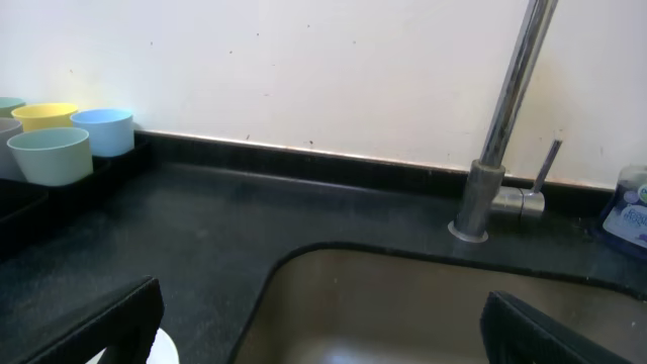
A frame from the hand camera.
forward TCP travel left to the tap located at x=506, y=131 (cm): 26.5
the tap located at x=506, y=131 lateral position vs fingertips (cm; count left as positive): -18.8
